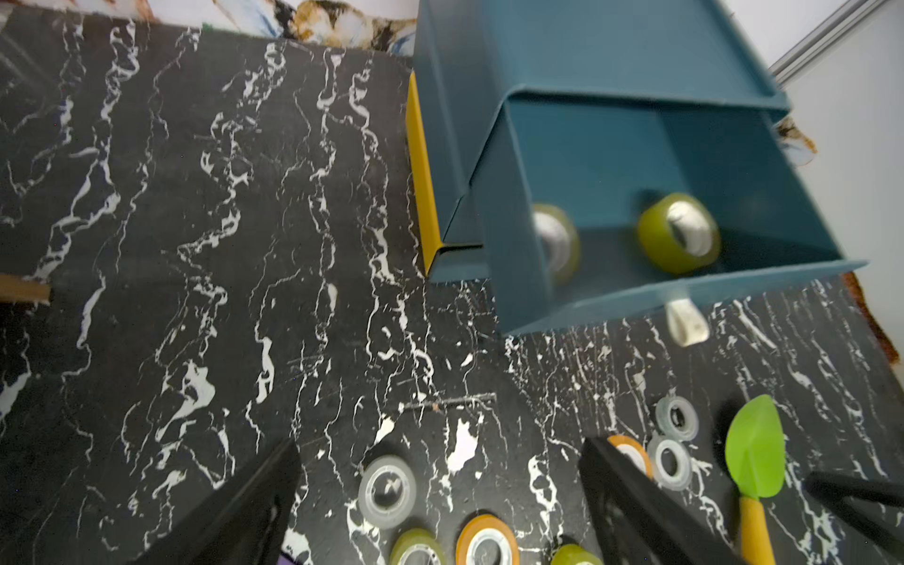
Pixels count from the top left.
### Tell me if the yellow-green tape roll at pixel column 676, row 228 would slide into a 9.1 cm opening without touching the sides.
1: No 2: Yes
2

### At what distance from the camera does the yellow-green tape roll at pixel column 676, row 228 appear?
1: 13.5 cm 2: 37.3 cm 3: 61.9 cm 4: 22.5 cm
4

